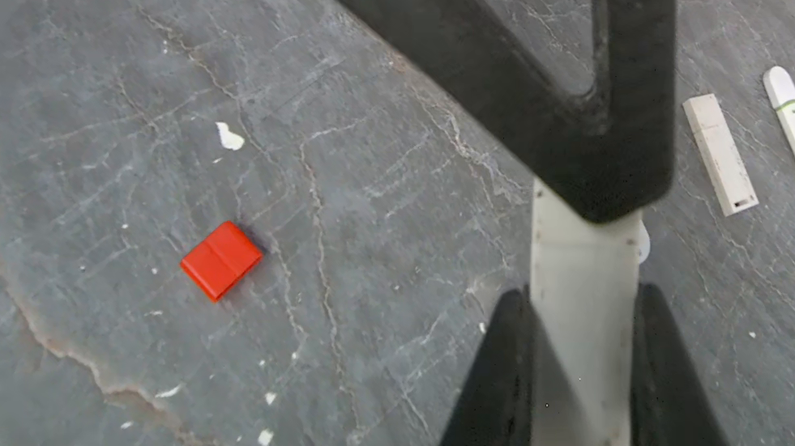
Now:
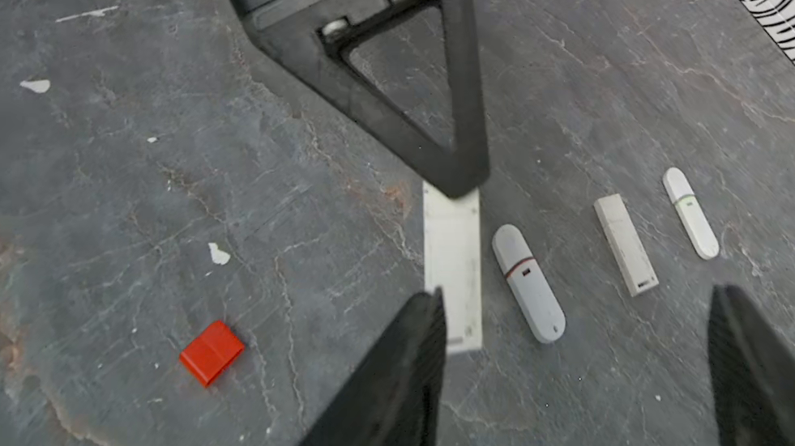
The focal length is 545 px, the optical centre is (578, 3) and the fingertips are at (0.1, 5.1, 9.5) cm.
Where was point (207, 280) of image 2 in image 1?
[216, 168]
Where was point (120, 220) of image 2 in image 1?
[103, 87]
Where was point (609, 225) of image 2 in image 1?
[702, 131]
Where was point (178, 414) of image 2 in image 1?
[183, 332]
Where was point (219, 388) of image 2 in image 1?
[232, 301]
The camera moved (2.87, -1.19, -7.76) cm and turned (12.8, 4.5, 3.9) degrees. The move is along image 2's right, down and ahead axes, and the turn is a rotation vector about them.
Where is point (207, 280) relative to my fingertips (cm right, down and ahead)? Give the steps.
Match in image 1: (216, 168)
Lens distortion: small
Without the rotation = (216, 168) rotated by (-12.8, -4.5, -3.9) degrees = (124, 361)
Parallax in x = 124 - 207 = -83 px
Pixels from centre = 124 - 578 = -454 px
Depth = (focal length * move right - pixels from centre * move ahead) / parallax = (545 * 2.87 - (-454) * (-7.76)) / (-83) = (1564.15 - 3523.04) / (-83) = -1958.89 / (-83) = 23.6 cm
Right of the camera ~ -16.1 cm
Down from the camera ~ 11.2 cm
From the fingertips = (right, down, depth) - fingertips = (-16.1, 11.2, 23.6) - (0.1, 5.1, 9.5) = (-16.2, 6.1, 14.1) cm
Would closing now pinch that exact spot? no
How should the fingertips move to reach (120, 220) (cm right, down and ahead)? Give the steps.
Match in image 1: (103, 87)
Lens distortion: small
Without the rotation = (103, 87) rotated by (-12.8, -4.5, -3.9) degrees = (-6, 271)
Parallax in x = -6 - 120 = -126 px
Pixels from centre = -6 - 578 = -584 px
Depth = (focal length * move right - pixels from centre * move ahead) / parallax = (545 * 2.87 - (-584) * (-7.76)) / (-126) = (1564.15 - 4531.84) / (-126) = -2967.69 / (-126) = 23.6 cm
Right of the camera ~ -19.9 cm
Down from the camera ~ 8.8 cm
From the fingertips = (right, down, depth) - fingertips = (-19.9, 8.8, 23.6) - (0.1, 5.1, 9.5) = (-20.0, 3.7, 14.1) cm
Would closing now pinch that exact spot? no
